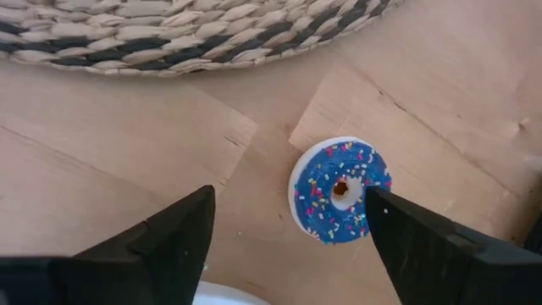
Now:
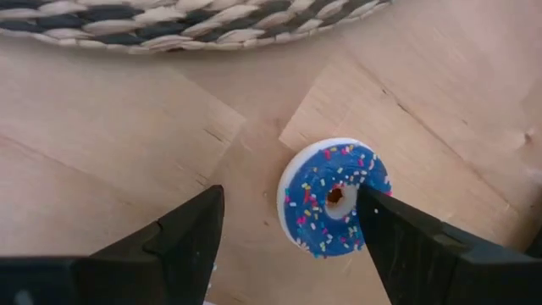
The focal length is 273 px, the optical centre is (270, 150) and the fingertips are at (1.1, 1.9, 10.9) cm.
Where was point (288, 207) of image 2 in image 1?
[298, 200]
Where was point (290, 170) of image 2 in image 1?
[299, 168]
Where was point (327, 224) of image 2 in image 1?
[333, 213]
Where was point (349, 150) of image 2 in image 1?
[348, 147]
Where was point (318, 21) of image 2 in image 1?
[318, 37]
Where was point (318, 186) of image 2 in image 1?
[322, 180]
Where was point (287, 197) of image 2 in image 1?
[296, 192]
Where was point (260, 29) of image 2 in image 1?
[268, 48]
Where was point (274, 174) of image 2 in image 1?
[285, 172]
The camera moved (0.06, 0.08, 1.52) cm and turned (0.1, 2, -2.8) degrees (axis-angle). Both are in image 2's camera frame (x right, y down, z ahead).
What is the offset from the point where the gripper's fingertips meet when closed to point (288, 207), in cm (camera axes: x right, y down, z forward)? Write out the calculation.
Same point in image 1: (298, 200)
Lens distortion: small
Without the rotation = (298, 200) rotated by (-0.1, -2, 2.8) degrees = (286, 201)
Parallax in y = 201 − 207 = -6 px, too small to triangulate
Depth by eye ≈ 10.4 cm
Right of the camera = (x − centre x) × depth / focal length = (288 − 270) × 10.4 / 273 = 0.7 cm
Down from the camera = (y − centre y) × depth / focal length = (207 − 150) × 10.4 / 273 = 2.2 cm
From the fingertips = (right, down, depth) − fingertips = (0.7, 2.2, 10.4) − (1.1, 1.9, 10.9) = (-0.4, 0.3, -0.5) cm
Would the fingertips close on that exact spot? yes
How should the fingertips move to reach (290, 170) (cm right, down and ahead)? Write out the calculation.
Same point in image 1: (299, 168)
Lens distortion: small
Without the rotation = (299, 168) rotated by (-0.1, -2, 2.8) degrees = (288, 170)
Parallax in x = 288 − 290 = -2 px, too small to triangulate
Depth by eye ≈ 10.5 cm
Right of the camera = (x − centre x) × depth / focal length = (290 − 270) × 10.5 / 273 = 0.8 cm
Down from the camera = (y − centre y) × depth / focal length = (170 − 150) × 10.5 / 273 = 0.8 cm
From the fingertips = (right, down, depth) − fingertips = (0.8, 0.8, 10.5) − (1.1, 1.9, 10.9) = (-0.3, -1.1, -0.4) cm
Would the fingertips close on that exact spot? maybe
